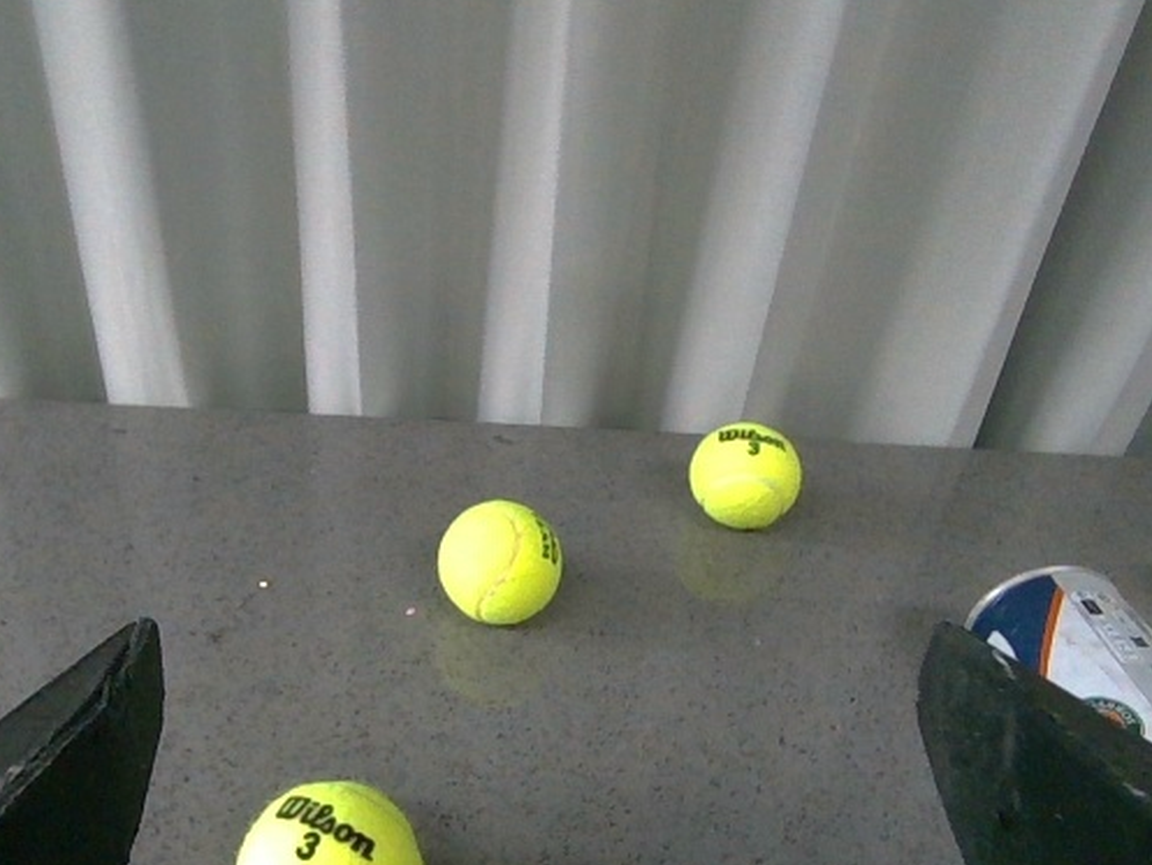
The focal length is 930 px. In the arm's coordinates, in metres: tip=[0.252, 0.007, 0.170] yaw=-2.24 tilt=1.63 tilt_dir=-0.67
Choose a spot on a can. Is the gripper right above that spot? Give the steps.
Can: at (1060, 620)
Spot straight below the gripper: below the image
Offset right in the image ≈ 0.232 m
Offset up in the image ≈ 0.208 m
Image right, in the arm's axes = (cos(yaw), sin(yaw)) = (cos(-2.24), sin(-2.24)) = (-0.620, -0.784)
Image up, in the arm's axes = (-sin(yaw), cos(yaw)) = (0.784, -0.620)
Move = offset right × image right + offset up × image up = 0.232 × (-0.620, -0.784) + 0.208 × (0.784, -0.620) = (0.019, -0.311) m
Goal = tip + move = (0.252, 0.007) + (0.019, -0.311) = (0.271, -0.304) m
Length of the move = √(0.019² + (-0.311)²) = 0.312 m
Lined up (within 0.02 m)? 0.312 ≥ 0.02, so no
